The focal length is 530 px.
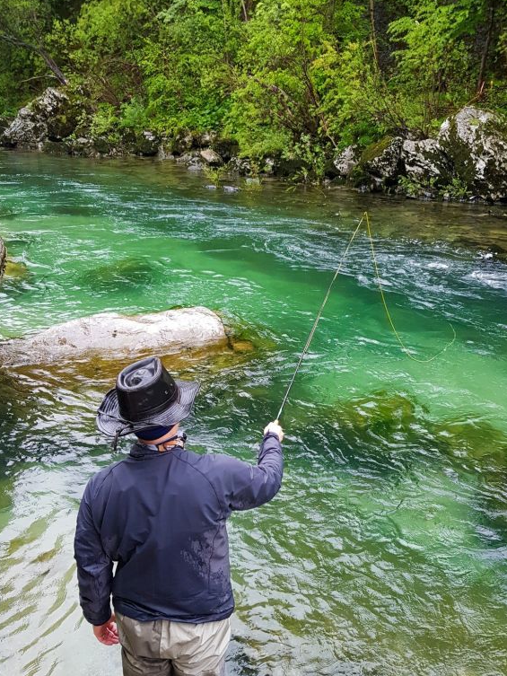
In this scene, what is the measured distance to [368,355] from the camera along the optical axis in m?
7.66

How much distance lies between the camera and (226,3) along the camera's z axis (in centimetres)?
2490

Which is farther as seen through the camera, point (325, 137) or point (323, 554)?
point (325, 137)

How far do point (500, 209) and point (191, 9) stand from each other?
17.8 m

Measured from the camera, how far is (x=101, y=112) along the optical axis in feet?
96.0

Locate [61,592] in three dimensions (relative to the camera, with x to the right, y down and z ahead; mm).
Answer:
(-1368, 1821, 3772)

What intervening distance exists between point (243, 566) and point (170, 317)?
14.7 ft

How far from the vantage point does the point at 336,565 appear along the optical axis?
13.0 feet

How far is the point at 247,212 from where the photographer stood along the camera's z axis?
1611 cm

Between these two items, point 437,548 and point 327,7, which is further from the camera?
point 327,7

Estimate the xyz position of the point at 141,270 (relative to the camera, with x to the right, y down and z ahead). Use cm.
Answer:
(-229, -137, 1130)

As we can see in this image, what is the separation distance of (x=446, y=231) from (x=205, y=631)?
1297 cm

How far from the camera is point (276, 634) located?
3.40m

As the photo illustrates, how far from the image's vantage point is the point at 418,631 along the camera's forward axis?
11.1 feet

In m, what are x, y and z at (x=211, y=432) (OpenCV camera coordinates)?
(-0.45, 1.03, 5.76)

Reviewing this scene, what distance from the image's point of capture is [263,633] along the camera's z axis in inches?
134

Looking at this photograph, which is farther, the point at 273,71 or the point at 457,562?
the point at 273,71

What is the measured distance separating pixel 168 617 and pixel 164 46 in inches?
1201

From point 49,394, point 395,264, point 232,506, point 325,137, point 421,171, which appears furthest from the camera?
point 325,137

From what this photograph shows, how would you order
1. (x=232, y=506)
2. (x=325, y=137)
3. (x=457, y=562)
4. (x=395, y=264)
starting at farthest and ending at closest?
(x=325, y=137)
(x=395, y=264)
(x=457, y=562)
(x=232, y=506)

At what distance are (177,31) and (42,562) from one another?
26.5 meters

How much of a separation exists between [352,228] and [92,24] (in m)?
23.5

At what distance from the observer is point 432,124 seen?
17622 mm
